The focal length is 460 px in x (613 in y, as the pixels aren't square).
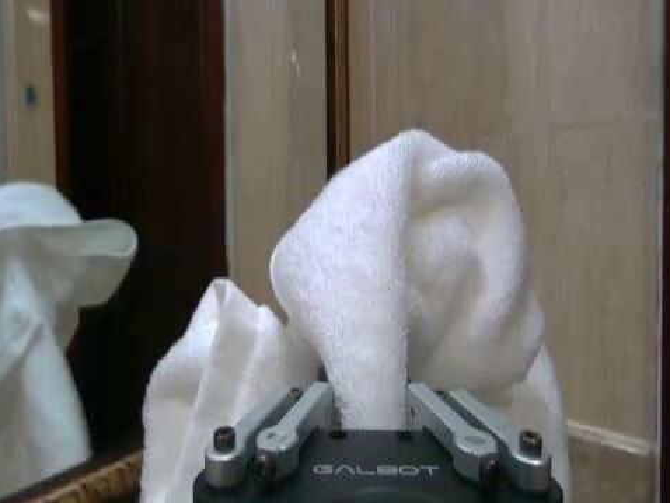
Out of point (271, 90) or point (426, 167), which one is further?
point (271, 90)

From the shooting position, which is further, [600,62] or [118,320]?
[118,320]

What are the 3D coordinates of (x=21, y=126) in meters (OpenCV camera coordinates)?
(-1.057, -0.316, 1.508)

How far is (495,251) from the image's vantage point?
22.6cm

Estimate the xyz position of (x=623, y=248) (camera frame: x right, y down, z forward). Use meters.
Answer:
(0.351, -0.003, 0.548)

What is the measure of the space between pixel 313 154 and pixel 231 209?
215 millimetres

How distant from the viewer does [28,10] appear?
146.7 cm

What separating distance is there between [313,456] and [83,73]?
148.5 cm

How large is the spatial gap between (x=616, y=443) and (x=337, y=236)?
51.7 cm

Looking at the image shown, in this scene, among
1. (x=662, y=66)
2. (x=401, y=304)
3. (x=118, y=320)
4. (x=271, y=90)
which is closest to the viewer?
(x=401, y=304)

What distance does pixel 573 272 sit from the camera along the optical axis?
1.910 feet

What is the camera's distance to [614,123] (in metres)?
0.550

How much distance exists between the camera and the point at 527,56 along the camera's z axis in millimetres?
608

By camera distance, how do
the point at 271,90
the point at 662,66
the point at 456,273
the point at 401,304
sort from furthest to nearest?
the point at 271,90 > the point at 662,66 > the point at 456,273 > the point at 401,304

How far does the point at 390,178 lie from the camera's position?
21.1cm

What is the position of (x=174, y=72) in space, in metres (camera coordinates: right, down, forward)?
(-0.289, -0.242, 0.803)

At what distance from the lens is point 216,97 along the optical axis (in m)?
0.950

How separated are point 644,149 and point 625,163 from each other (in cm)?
2.2

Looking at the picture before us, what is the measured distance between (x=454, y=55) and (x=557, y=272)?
0.277 m

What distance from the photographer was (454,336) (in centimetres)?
21.5

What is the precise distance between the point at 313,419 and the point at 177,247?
0.731 metres

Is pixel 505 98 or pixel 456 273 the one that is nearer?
pixel 456 273

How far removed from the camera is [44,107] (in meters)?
1.451
